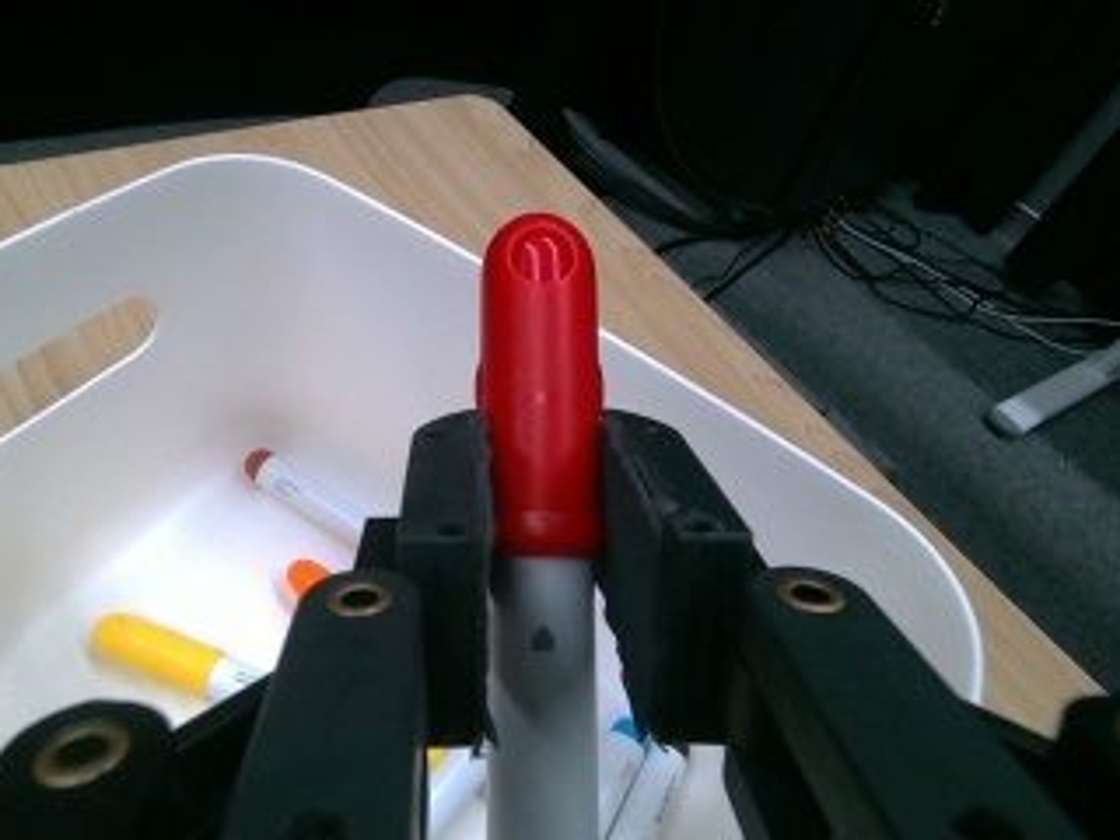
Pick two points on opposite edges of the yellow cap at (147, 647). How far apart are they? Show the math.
Real size ≈ 4.4 cm
Endpoints: (96, 627), (207, 671)
Apparent size = √((207 − 96)² + (671 − 627)²) = 119 px
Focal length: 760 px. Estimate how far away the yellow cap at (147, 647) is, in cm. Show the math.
Distance = focal length × real size ÷ apparent size = 760 × 4.4 ÷ 119 = 28.1 cm
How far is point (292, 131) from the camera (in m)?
0.508
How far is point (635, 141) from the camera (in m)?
1.663
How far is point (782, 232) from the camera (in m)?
1.739
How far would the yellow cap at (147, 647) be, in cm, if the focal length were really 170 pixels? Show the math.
Distance = focal length × real size ÷ apparent size = 170 × 4.4 ÷ 119 = 6.3 cm
